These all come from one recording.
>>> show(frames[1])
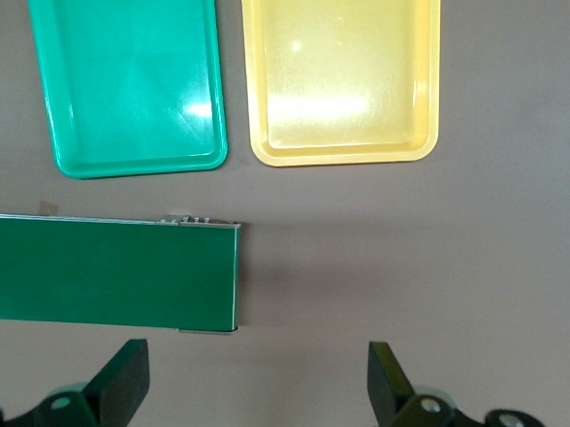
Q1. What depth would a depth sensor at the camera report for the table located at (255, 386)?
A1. around 61.6 cm

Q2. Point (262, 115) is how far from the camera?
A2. around 54.1 cm

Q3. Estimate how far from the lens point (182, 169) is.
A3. around 54.4 cm

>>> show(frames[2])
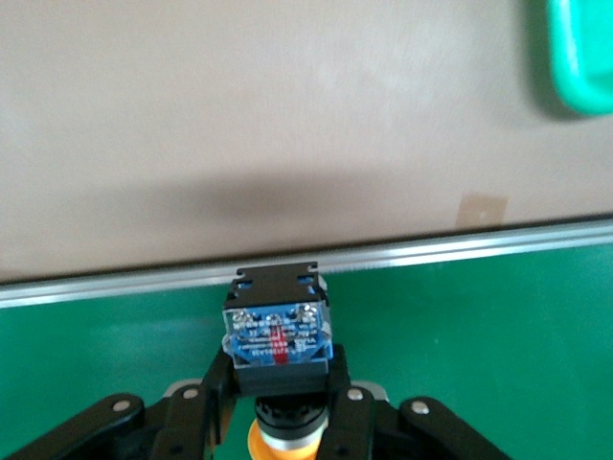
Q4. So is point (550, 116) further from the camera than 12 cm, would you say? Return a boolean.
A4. true

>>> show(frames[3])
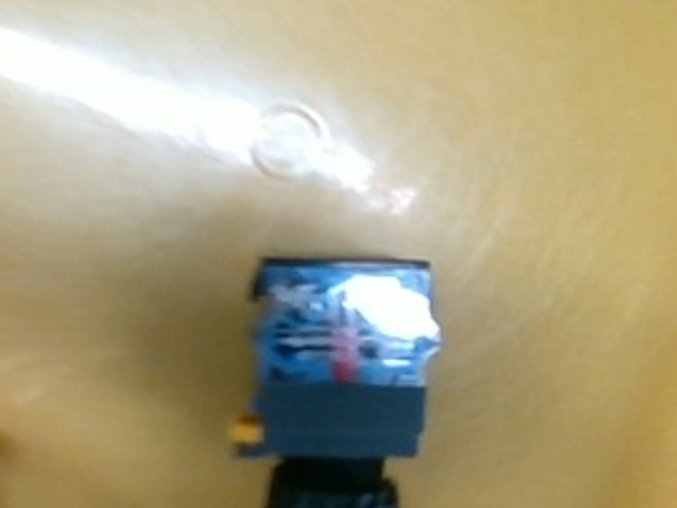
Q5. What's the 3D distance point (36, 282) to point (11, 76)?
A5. around 4.6 cm

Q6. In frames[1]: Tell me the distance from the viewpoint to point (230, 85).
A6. around 54.3 cm

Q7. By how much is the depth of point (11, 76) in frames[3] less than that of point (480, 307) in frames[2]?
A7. 3.1 cm

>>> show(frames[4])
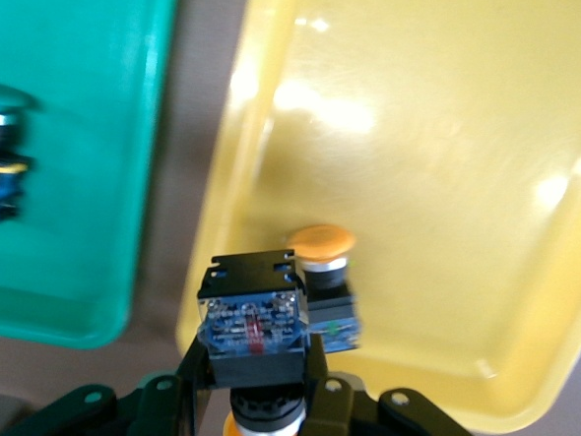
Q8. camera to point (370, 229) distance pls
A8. around 25.6 cm

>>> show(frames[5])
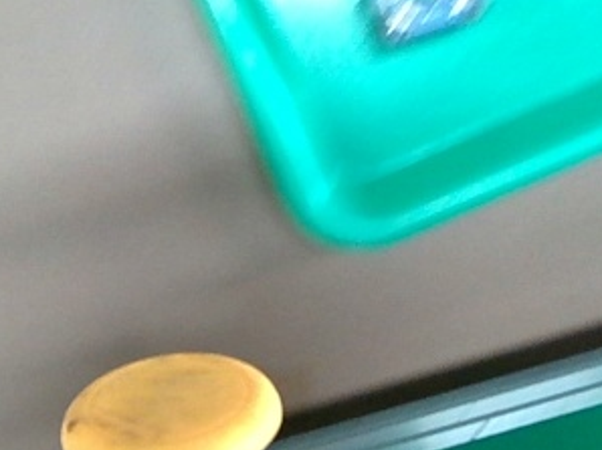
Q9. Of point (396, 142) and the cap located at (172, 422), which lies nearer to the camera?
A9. the cap located at (172, 422)

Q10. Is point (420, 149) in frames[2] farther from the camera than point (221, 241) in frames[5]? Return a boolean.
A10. false

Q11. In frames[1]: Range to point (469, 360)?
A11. around 60.4 cm

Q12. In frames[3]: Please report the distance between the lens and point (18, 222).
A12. around 20.9 cm

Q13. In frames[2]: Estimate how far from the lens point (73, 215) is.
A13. around 24.7 cm

